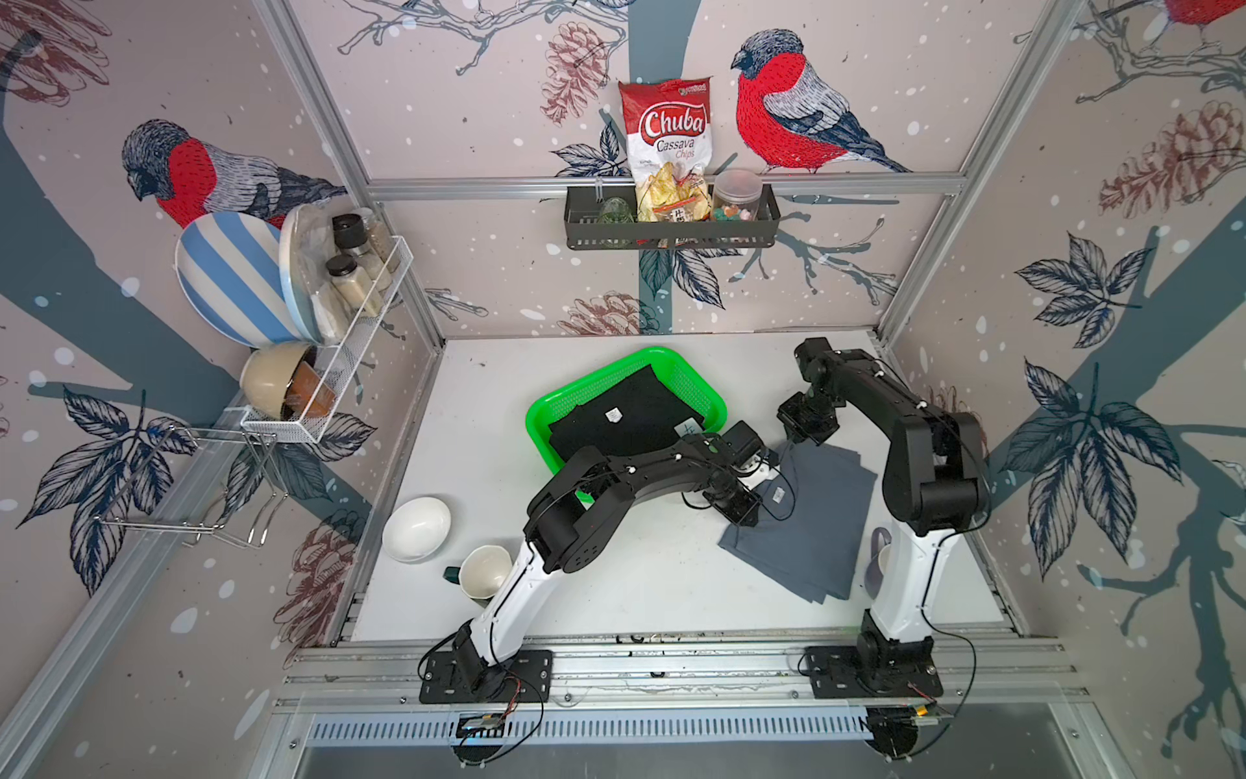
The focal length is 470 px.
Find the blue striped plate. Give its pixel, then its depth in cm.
(229, 265), 65.6 cm
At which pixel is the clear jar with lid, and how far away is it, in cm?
(739, 191), 82.9 cm
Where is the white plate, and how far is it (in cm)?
(307, 233), 68.4 cm
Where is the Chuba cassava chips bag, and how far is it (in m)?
(670, 137), 0.807 m
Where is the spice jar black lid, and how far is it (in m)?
(350, 229), 0.799 m
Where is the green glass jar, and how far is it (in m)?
(616, 208), 0.913 m
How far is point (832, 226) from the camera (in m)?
1.058
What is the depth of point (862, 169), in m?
0.958
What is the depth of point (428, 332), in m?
1.219
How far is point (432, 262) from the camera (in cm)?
110.1
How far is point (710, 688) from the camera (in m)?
0.736
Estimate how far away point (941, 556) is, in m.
0.582
